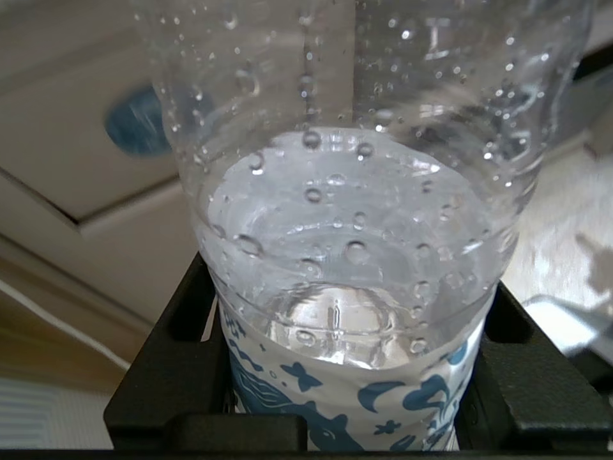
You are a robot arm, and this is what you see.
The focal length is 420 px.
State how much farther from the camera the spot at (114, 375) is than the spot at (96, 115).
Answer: 12.5 inches.
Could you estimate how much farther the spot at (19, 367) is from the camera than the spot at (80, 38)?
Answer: 6.7 inches.
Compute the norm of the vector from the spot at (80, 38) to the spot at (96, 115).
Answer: 3.2 inches.
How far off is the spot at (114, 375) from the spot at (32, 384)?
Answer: 7.9 inches.
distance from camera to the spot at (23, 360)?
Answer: 18.6 inches.
